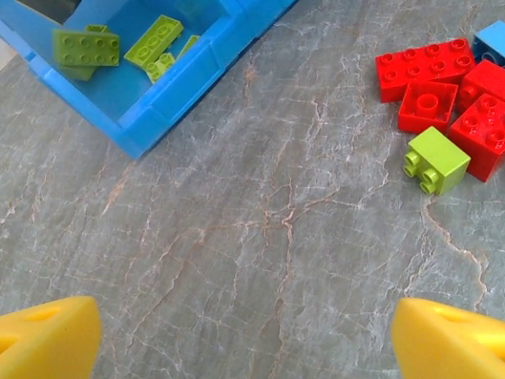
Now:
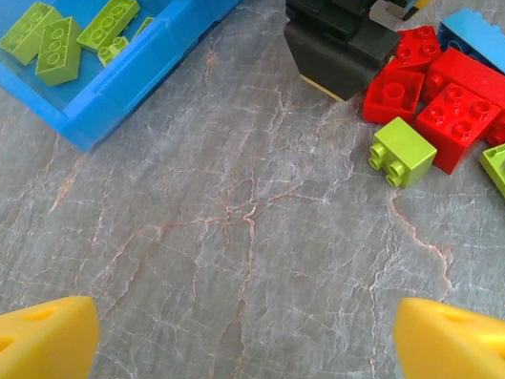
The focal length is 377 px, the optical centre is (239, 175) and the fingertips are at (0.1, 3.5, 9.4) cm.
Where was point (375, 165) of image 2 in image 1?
[410, 173]
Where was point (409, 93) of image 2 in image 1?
[442, 103]
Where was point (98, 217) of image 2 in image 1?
[146, 219]
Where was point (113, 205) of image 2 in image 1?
[159, 209]
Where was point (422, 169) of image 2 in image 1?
[456, 176]
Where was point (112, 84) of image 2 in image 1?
[161, 97]
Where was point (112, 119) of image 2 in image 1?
[159, 130]
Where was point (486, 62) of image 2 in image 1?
out of view
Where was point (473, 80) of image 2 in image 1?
out of view
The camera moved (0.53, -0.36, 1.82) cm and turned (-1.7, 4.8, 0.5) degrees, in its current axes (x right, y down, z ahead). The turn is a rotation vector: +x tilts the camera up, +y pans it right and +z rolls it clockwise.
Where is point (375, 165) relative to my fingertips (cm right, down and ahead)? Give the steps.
Match in image 1: (410, 173)
Lens distortion: small
Corrected for the turn = (410, 173) rotated by (1.7, -4.8, -0.5) degrees = (373, 161)
Shift in y = 161 - 165 = -4 px, too small to triangulate
Estimated depth ≈ 24.3 cm
Right of the camera = (x - centre x) * depth / focal length = (375 - 239) * 24.3 / 377 = 8.8 cm
Down from the camera = (y - centre y) * depth / focal length = (165 - 175) * 24.3 / 377 = -0.6 cm
Offset = (right, down, depth) - fingertips = (8.8, -0.6, 24.3) - (0.1, 3.5, 9.4) = (8.7, -4.1, 14.9) cm
Would the fingertips close on that exact spot? no
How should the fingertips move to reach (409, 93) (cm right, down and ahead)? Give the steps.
Match in image 1: (442, 103)
Lens distortion: small
Corrected for the turn = (442, 103) rotated by (1.7, -4.8, -0.5) degrees = (403, 93)
Shift in x = 403 - 409 = -6 px, too small to triangulate
Estimated depth ≈ 24.6 cm
Right of the camera = (x - centre x) * depth / focal length = (409 - 239) * 24.6 / 377 = 11.1 cm
Down from the camera = (y - centre y) * depth / focal length = (93 - 175) * 24.6 / 377 = -5.4 cm
Offset = (right, down, depth) - fingertips = (11.1, -5.4, 24.6) - (0.1, 3.5, 9.4) = (11.0, -8.9, 15.2) cm
Would the fingertips close on that exact spot? no
